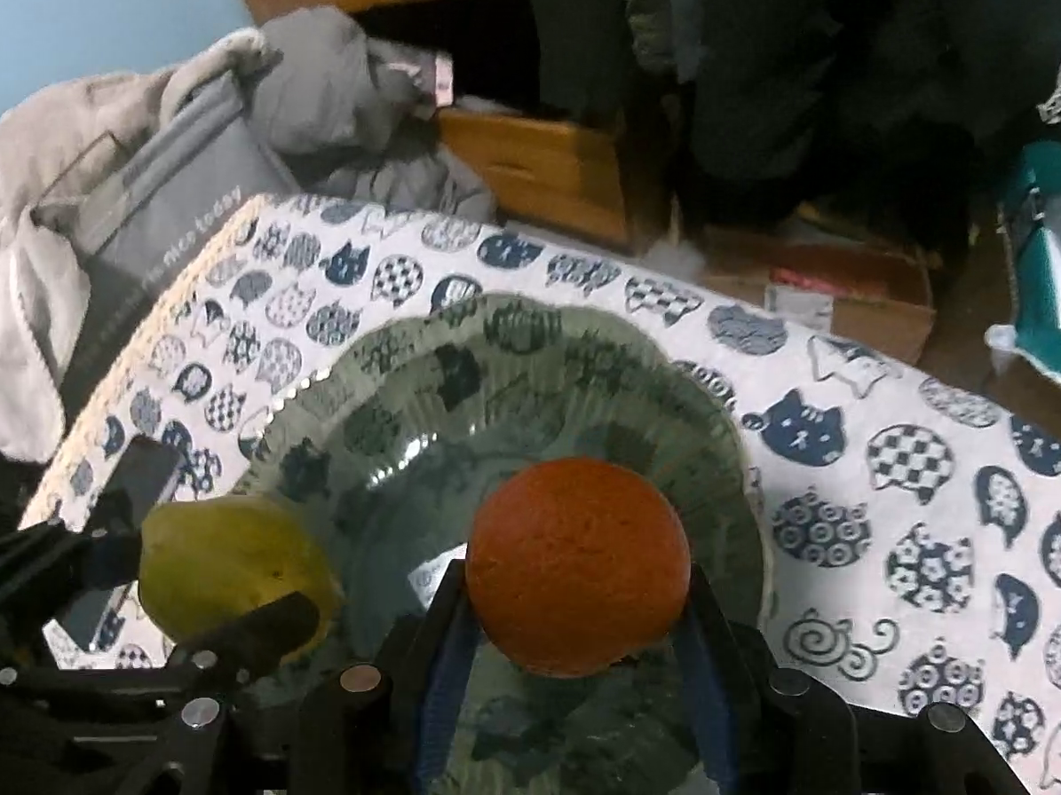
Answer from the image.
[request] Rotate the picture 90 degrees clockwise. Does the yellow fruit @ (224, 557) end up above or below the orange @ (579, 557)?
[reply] above
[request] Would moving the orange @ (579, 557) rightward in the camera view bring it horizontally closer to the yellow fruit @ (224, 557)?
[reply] no
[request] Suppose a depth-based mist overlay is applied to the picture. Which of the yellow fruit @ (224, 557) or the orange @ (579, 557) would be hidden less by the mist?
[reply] the orange
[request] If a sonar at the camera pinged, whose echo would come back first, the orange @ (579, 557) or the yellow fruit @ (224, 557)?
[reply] the orange
